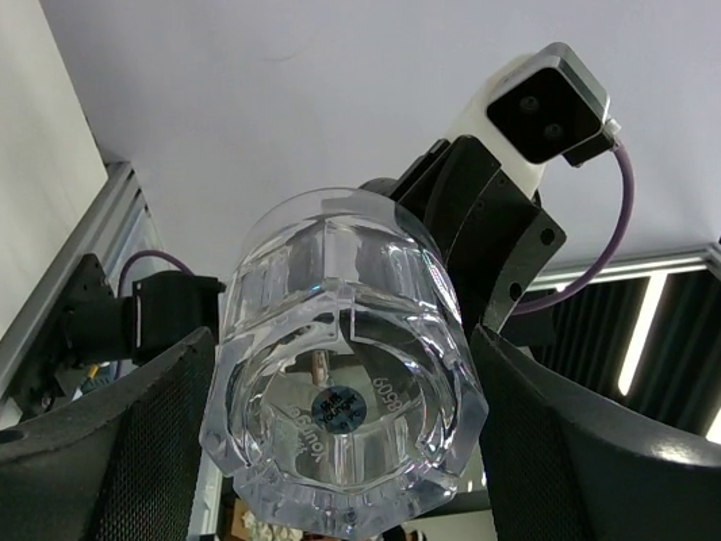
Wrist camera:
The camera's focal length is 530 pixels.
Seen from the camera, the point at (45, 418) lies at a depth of 8.6 cm.
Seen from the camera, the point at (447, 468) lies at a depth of 12.6 cm.
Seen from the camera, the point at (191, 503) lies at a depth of 12.4 cm.
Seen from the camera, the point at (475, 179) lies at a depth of 23.1 cm.
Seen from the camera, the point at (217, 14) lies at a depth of 62.8 cm.
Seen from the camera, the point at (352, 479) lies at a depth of 12.8 cm.
